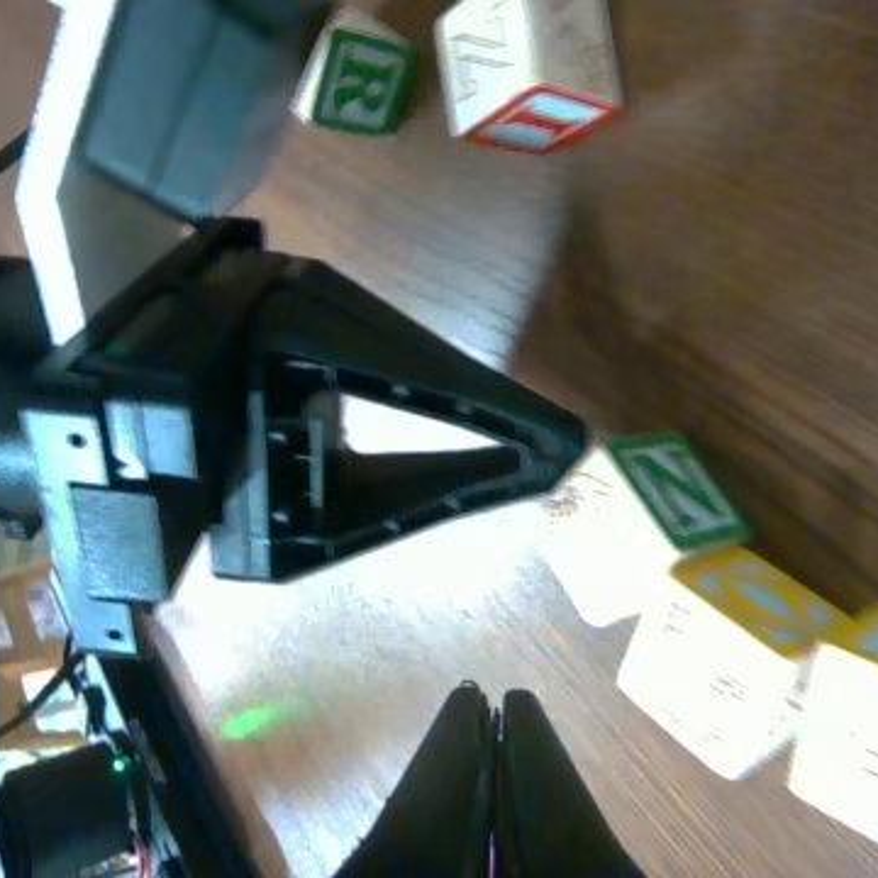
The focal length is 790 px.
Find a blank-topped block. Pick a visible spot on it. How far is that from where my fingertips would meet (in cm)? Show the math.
Where the fingertips would meet: pixel (486, 727), depth ≈ 9.5 cm
Blank-topped block: pixel (715, 667), depth ≈ 15.1 cm
Ahead = object depth - fingertip depth = 15.1 - 9.5 = 5.6 cm
Right of the fingertips ≈ 4.4 cm
Down from the fingertips ≈ 0.9 cm
Total distance = √(ahead² + right² + down²) = √(5.6² + 4.4² + 0.9²) = 7.2 cm
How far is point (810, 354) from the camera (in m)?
0.163
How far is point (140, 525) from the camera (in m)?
0.143
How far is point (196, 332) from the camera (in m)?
0.148
